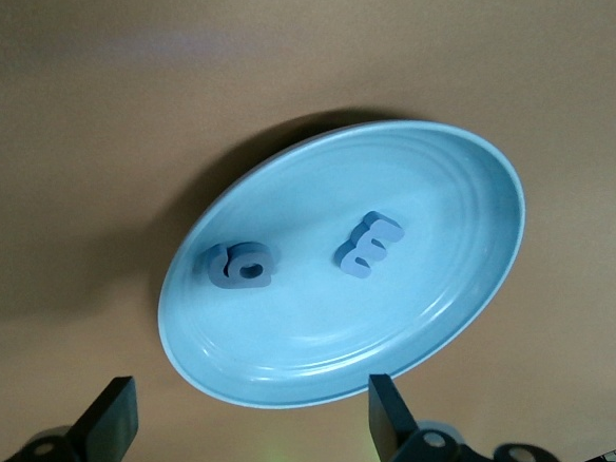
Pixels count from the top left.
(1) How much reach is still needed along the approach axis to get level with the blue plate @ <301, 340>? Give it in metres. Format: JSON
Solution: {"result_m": 0.087}
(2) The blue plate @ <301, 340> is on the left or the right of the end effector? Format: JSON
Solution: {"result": "right"}
